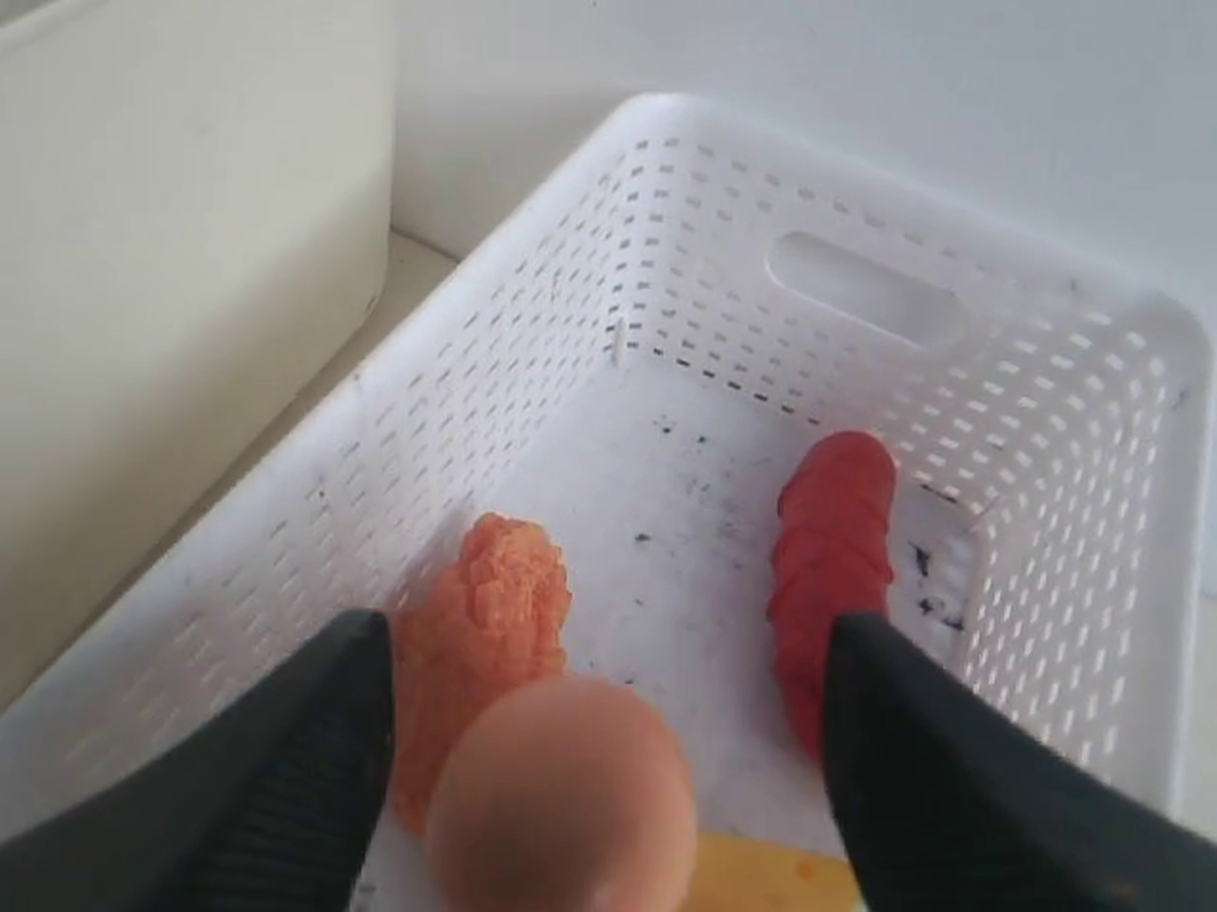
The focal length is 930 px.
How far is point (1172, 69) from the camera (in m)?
0.190
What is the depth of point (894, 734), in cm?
9.6
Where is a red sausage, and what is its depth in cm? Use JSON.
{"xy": [831, 551], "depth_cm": 23.1}
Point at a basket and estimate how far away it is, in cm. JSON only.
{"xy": [894, 306], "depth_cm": 24.6}
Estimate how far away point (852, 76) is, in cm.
21.9
